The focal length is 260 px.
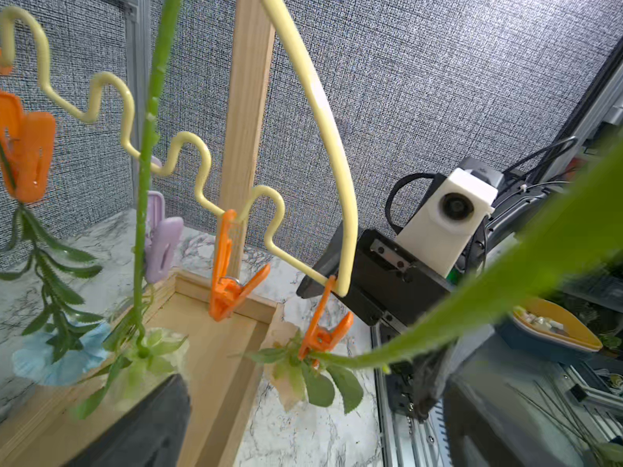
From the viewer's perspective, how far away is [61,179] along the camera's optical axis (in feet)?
1.785

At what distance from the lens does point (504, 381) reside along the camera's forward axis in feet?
1.953

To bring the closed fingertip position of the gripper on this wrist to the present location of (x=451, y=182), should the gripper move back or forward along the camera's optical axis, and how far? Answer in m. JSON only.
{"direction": "forward", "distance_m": 0.083}

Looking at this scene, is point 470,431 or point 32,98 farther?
point 32,98

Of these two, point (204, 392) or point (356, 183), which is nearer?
point (204, 392)

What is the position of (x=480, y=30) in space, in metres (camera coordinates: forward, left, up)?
(0.549, -0.350, 0.393)

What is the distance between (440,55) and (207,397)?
0.756 m

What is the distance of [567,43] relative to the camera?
542 millimetres

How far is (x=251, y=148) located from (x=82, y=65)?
0.449 meters

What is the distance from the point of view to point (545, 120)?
601 millimetres

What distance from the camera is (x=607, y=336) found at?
1.936m

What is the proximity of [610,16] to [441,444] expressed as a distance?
0.819 m

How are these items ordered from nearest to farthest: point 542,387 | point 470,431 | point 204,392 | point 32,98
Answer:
point 470,431 < point 204,392 < point 32,98 < point 542,387

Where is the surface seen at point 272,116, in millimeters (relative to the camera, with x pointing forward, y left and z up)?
(661, 97, 275)

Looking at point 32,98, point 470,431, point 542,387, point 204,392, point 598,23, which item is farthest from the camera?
point 542,387

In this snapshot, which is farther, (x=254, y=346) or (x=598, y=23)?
(x=598, y=23)

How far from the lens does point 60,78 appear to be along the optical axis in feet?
1.618

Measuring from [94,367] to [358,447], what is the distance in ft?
1.201

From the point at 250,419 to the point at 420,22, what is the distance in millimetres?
762

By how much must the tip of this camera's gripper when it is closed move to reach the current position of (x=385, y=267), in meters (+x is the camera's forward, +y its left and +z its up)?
(0.122, -0.062, 0.025)

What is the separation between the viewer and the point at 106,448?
0.185 feet

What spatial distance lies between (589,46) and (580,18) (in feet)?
0.190

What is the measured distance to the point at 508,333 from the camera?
0.701 meters

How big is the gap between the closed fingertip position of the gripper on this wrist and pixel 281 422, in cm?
36.6

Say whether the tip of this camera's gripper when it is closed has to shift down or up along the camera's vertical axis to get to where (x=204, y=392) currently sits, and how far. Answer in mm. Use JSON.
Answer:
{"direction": "down", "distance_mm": 171}

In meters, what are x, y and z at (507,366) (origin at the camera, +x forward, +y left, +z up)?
(0.638, -0.482, -0.306)

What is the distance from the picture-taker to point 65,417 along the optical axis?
31.0cm
